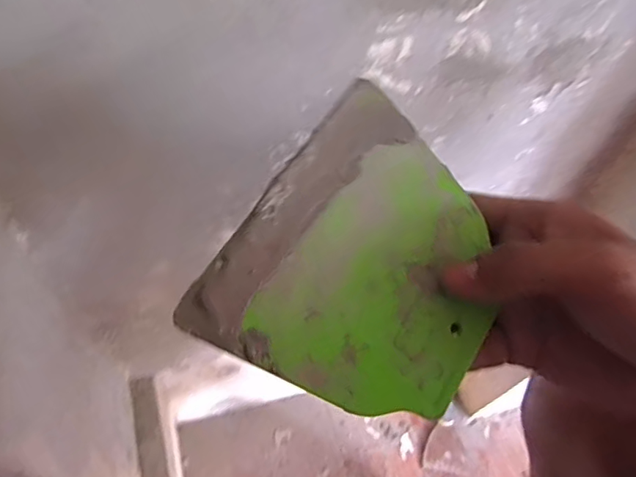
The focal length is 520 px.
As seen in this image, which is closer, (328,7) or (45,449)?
(328,7)

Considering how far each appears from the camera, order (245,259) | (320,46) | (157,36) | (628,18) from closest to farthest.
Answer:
(245,259) < (157,36) < (320,46) < (628,18)

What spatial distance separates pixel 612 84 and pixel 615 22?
0.095 meters

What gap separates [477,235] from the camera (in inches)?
8.94

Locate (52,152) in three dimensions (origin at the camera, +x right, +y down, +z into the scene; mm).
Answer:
(-197, -64, 372)

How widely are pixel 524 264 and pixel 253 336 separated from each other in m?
0.105

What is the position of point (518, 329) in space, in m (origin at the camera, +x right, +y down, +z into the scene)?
(0.089, 0.041, 0.235)

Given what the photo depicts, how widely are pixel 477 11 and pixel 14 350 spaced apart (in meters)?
0.428

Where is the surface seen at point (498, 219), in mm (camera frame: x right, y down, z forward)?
(83, -9, 242)

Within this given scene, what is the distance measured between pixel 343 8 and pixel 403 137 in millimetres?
163

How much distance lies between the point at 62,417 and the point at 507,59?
49.6 centimetres

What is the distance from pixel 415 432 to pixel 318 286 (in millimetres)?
1048

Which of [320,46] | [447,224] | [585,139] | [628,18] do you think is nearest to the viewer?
[447,224]

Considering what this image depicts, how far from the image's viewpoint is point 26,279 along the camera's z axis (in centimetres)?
44.1

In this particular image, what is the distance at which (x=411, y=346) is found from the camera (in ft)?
0.675

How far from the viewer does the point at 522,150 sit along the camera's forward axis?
56.4 centimetres

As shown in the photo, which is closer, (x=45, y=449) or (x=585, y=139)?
(x=45, y=449)

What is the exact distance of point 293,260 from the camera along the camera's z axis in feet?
0.640

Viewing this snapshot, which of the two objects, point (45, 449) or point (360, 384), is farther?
point (45, 449)

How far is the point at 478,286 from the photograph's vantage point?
0.670ft

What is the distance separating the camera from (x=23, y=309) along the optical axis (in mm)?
421

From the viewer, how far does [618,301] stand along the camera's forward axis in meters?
0.191

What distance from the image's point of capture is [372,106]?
0.729 ft
